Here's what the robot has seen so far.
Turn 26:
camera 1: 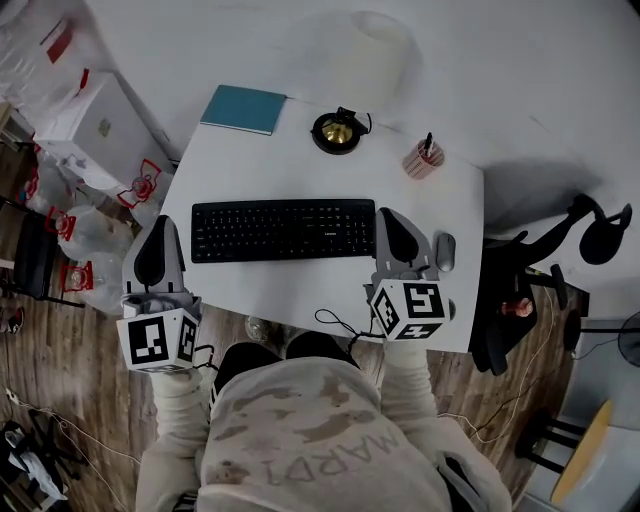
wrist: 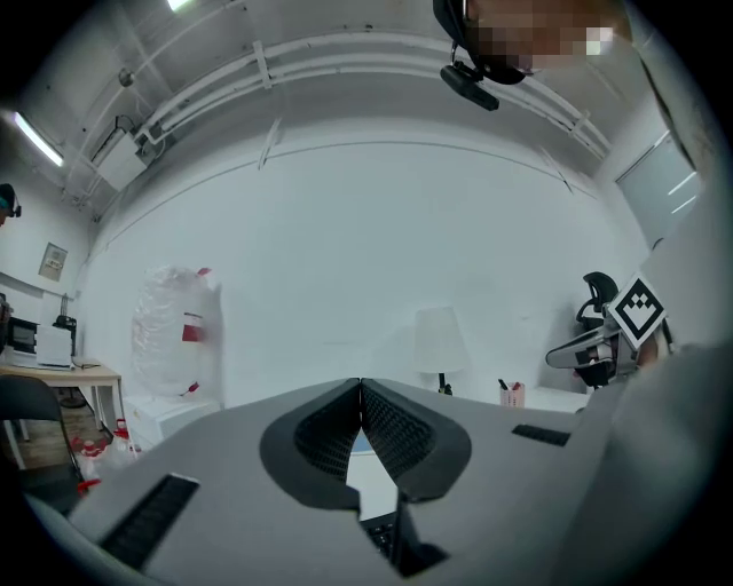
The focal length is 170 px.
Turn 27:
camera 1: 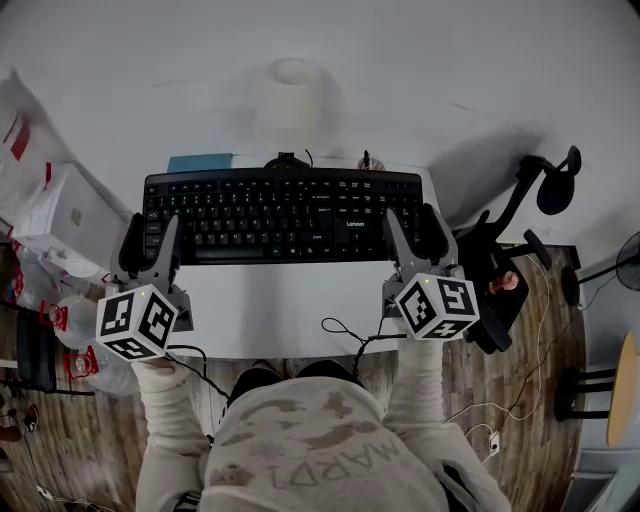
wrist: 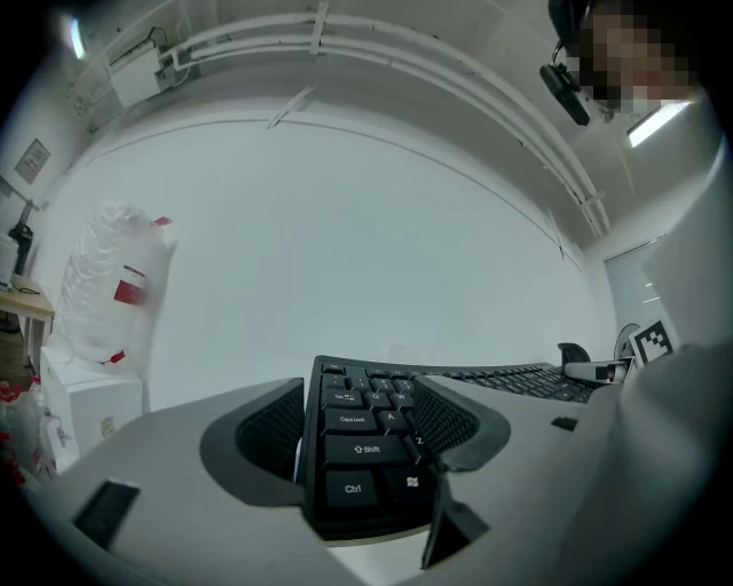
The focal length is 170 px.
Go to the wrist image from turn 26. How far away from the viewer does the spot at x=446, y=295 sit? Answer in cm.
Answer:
~61.7 cm
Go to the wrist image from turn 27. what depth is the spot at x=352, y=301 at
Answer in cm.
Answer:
~53.2 cm
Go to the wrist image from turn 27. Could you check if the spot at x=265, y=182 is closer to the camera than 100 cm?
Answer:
yep
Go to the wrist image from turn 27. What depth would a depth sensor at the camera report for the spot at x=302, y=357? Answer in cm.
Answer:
~45.6 cm
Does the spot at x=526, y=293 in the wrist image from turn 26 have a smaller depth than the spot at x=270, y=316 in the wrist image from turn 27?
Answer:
nope
